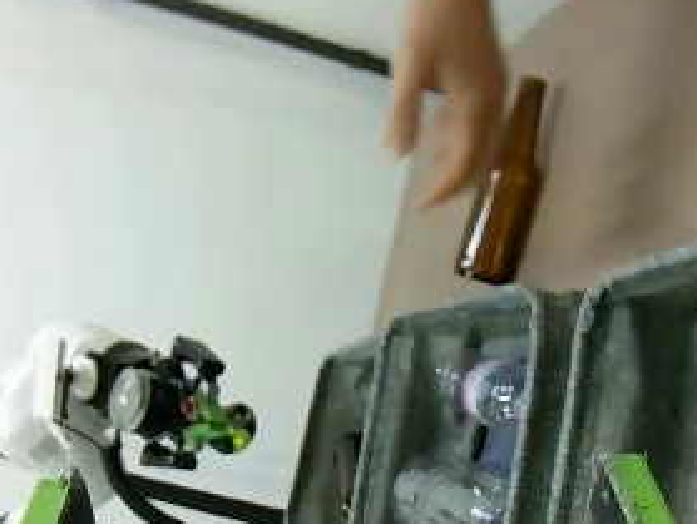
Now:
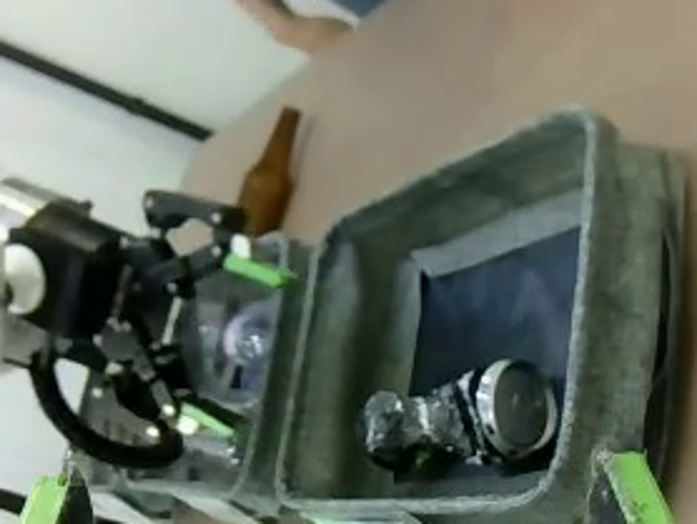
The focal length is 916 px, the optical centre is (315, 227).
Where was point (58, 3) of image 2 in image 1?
out of view
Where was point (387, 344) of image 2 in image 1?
[679, 442]
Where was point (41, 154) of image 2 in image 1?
[259, 123]
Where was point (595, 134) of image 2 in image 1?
out of view
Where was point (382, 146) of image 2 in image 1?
[656, 136]
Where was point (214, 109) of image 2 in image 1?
hidden
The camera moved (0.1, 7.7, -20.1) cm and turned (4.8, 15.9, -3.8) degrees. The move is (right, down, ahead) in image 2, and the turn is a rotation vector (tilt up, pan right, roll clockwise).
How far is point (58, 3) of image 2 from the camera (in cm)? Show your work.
In image 1: out of view, so can't triangulate
Estimated depth: about 185.5 cm
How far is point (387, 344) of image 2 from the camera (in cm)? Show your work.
In image 1: (679, 442)
Lens distortion: too large to triangulate
Estimated depth: about 68.3 cm
